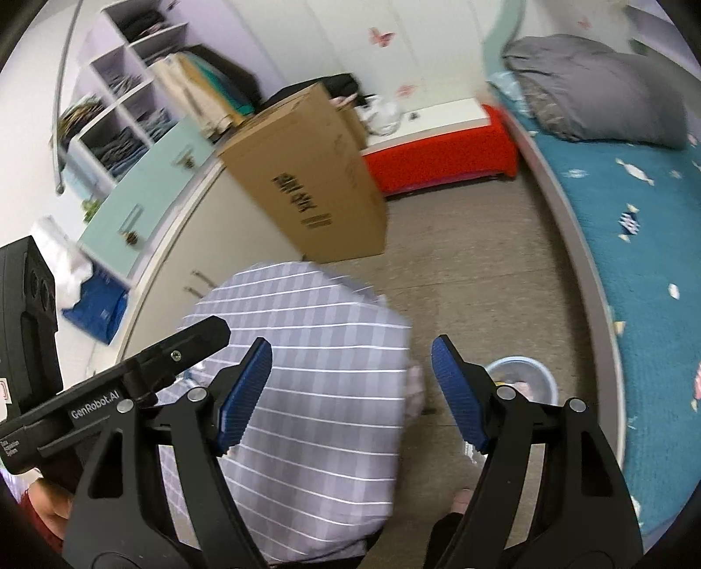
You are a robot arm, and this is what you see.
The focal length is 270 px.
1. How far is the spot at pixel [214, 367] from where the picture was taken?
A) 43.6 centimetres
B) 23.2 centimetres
A)
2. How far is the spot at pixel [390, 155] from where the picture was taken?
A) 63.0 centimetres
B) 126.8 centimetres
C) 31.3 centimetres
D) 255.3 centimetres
B)
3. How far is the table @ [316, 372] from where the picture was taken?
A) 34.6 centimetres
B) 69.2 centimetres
A)
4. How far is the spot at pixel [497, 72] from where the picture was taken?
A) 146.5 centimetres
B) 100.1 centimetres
B)
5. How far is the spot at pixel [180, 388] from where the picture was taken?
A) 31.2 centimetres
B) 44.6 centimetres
B)
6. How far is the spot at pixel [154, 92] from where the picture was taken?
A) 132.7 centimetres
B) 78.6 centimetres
B)
